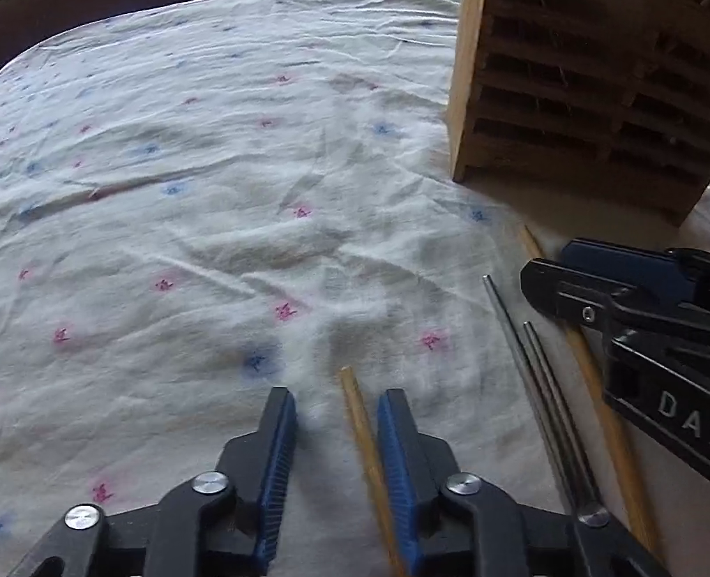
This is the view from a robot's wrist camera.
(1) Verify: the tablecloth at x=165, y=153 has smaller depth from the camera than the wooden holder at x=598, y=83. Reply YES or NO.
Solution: NO.
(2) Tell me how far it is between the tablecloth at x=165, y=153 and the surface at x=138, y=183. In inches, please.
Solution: About 1.0 inches, straight-line.
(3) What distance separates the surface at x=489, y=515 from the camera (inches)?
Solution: The camera is 2.8 inches from the surface at x=489, y=515.
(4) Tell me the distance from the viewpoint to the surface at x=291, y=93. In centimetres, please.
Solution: About 24.9 centimetres.
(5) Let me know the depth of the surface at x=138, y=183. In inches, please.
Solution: Estimated at 7.7 inches.
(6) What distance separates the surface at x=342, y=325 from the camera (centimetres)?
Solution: I'd say 15.4 centimetres.
